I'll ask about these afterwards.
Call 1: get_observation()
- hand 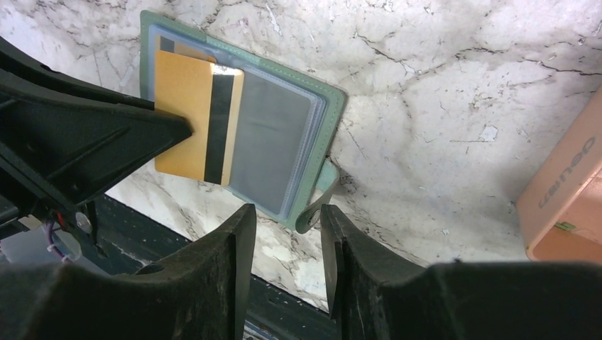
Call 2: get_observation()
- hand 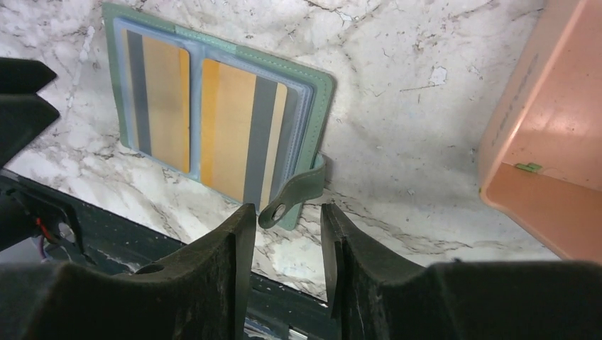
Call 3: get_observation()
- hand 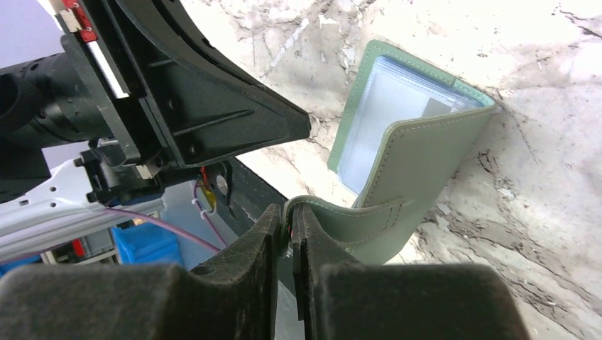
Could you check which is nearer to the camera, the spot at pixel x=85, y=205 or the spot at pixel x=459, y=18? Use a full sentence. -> In this photo, of the spot at pixel x=85, y=205 and the spot at pixel x=459, y=18, the one closer to the camera is the spot at pixel x=459, y=18.
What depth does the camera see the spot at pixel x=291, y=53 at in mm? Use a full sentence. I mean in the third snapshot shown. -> In camera coordinates, the spot at pixel x=291, y=53 has a depth of 259 millimeters.
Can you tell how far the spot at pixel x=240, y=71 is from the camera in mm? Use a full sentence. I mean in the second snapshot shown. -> The distance from the camera to the spot at pixel x=240, y=71 is 175 millimeters.
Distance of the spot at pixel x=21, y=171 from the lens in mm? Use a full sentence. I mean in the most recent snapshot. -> The distance between the camera and the spot at pixel x=21, y=171 comes out to 217 millimeters.
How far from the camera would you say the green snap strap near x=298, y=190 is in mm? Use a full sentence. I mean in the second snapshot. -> Looking through the camera, the green snap strap near x=298, y=190 is about 166 millimeters away.
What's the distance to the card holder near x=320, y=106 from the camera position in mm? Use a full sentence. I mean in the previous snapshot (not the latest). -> The camera depth at the card holder near x=320, y=106 is 162 millimeters.
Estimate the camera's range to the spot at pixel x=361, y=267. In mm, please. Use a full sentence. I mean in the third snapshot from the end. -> The camera depth at the spot at pixel x=361, y=267 is 72 millimeters.
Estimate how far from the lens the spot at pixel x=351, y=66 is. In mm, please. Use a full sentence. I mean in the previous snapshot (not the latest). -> The distance between the lens and the spot at pixel x=351, y=66 is 147 millimeters.
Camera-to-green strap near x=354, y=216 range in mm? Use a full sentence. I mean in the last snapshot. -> The distance from the camera to the green strap near x=354, y=216 is 141 millimeters.
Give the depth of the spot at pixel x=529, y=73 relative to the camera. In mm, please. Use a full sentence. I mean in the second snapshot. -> The camera is separated from the spot at pixel x=529, y=73 by 95 millimeters.
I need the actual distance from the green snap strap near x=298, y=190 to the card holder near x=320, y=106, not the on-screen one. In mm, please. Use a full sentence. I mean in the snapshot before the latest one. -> The straight-line distance between the green snap strap near x=298, y=190 and the card holder near x=320, y=106 is 46 millimeters.
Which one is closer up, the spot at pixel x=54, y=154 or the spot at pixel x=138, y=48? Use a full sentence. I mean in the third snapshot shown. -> Of the spot at pixel x=54, y=154 and the spot at pixel x=138, y=48, the lower depth value goes to the spot at pixel x=138, y=48.
